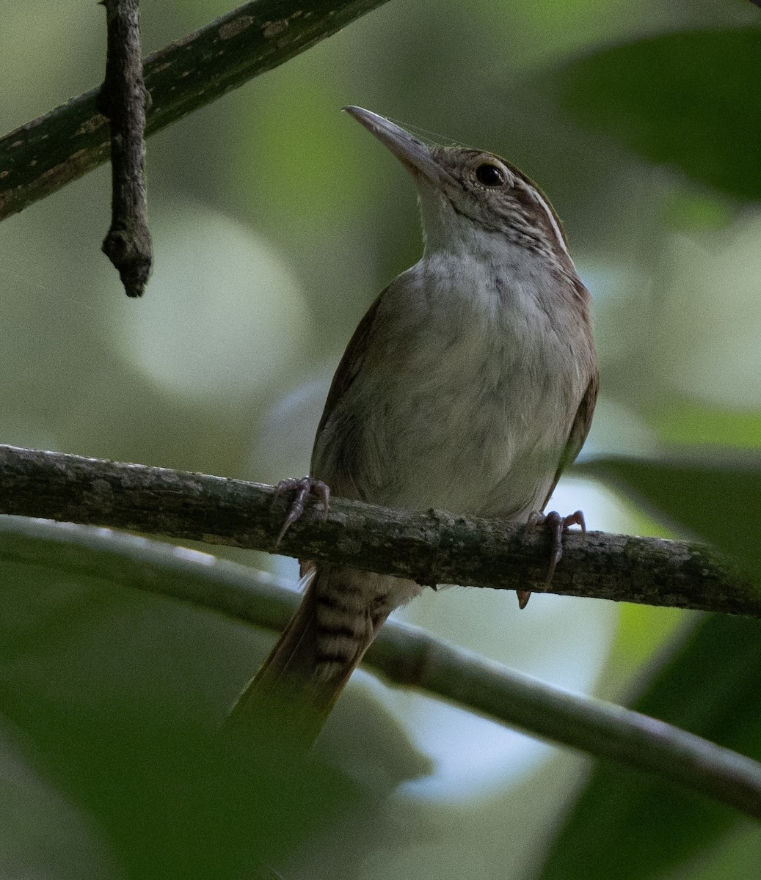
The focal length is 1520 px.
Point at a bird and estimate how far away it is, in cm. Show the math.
Pixel: (439, 401)
Endpoints: (307, 740), (531, 181)
Span in the image = √((531 − 307)² + (740 − 181)²) = 602 px
True span ≈ 10.5 cm
Depth = focal length × true span / span in the image = 1520 × 10.5 / 602 = 26.5 cm
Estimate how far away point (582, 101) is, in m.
0.119
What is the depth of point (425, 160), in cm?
28.0
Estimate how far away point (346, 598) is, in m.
0.274
